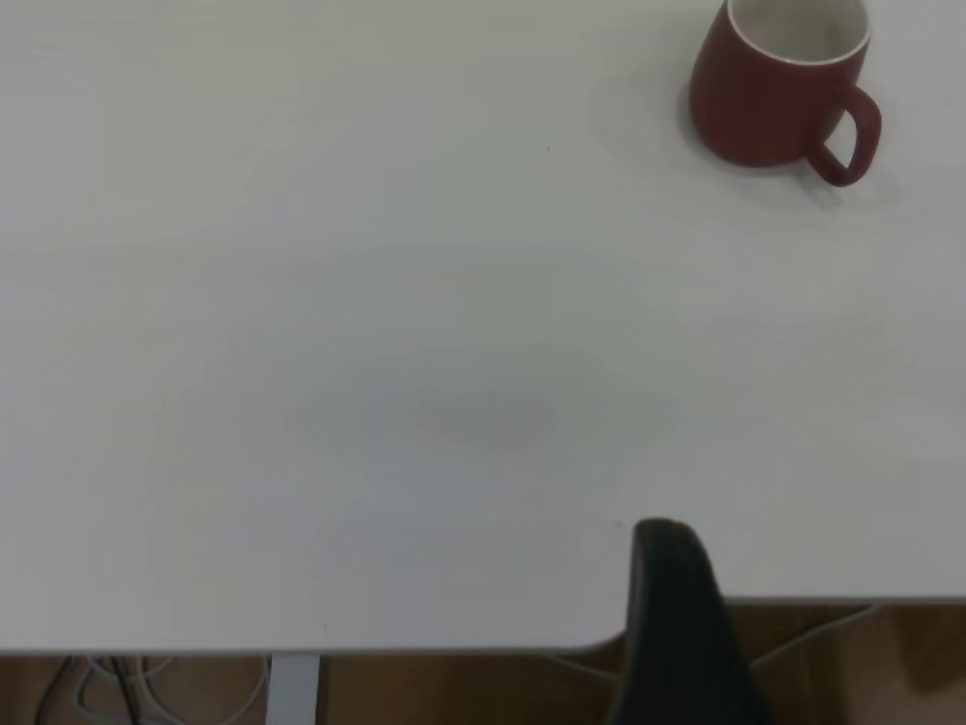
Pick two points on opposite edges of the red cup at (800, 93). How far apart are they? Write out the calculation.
Real size ≈ 10.1 cm
Endpoints: (690, 93), (865, 93)
Size in pixels = 865 - 690 = 175 px
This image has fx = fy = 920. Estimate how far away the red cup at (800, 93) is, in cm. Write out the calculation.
Depth = focal length × real size / size in pixels = 920 × 10.1 / 175 = 53.1 cm
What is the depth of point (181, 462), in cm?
48.7
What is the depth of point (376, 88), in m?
0.59
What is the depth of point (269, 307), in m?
0.53
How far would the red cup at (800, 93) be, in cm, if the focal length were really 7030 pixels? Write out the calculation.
Depth = focal length × real size / size in pixels = 7030 × 10.1 / 175 = 405.7 cm
